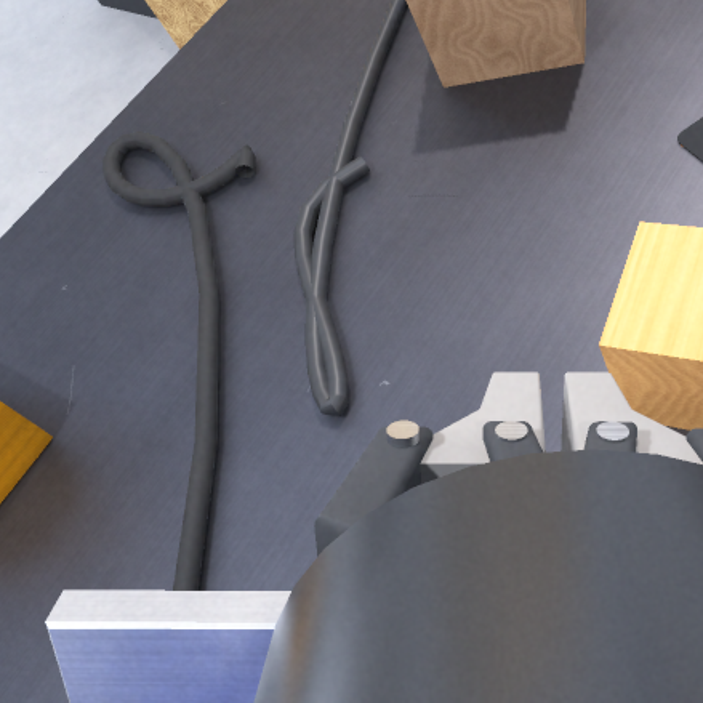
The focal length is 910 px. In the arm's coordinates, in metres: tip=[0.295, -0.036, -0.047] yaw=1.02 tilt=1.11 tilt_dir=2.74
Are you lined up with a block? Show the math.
Block: at (495, 2)
Spot straight below the gripper: (603, 533)
Error right in the picture ≈ -0.020 m
Error up in the picture ≈ 0.168 m
Picture right, in the arm's axes = (cos(yaw), sin(yaw)) = (cos(1.02), sin(1.02)) = (0.523, 0.852)
Picture up, in the arm's axes = (-sin(yaw), cos(yaw)) = (-0.852, 0.523)
Move = error right · picture right + error up · picture up = -0.020 · (0.523, 0.852) + 0.168 · (-0.852, 0.523) = (-0.154, 0.071) m
Target = tip + move = (0.295, -0.036) + (-0.154, 0.071) = (0.141, 0.035) m
Distance to move = √((-0.154)² + 0.071²) = 0.170 m
Lined up (within 0.02 m)? 0.170 ≥ 0.02, so no
